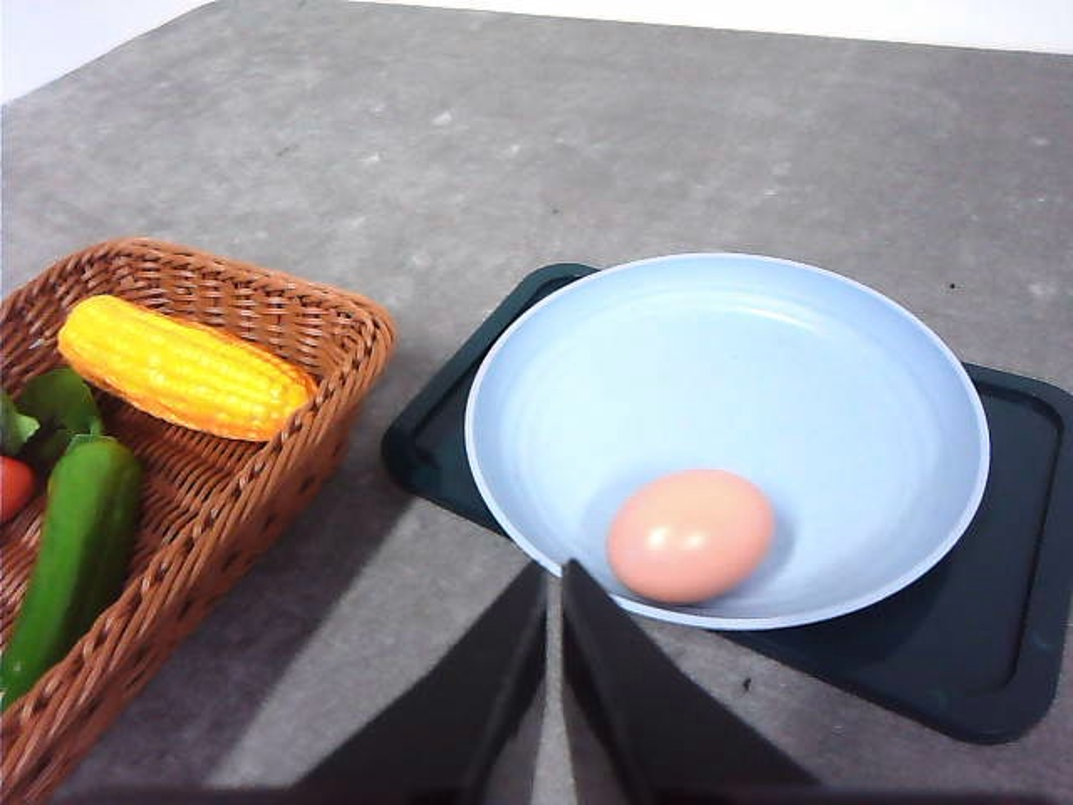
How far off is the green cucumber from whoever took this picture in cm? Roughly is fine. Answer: 27cm
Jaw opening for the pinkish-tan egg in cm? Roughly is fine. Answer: 6cm
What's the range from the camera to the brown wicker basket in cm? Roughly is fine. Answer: 27cm
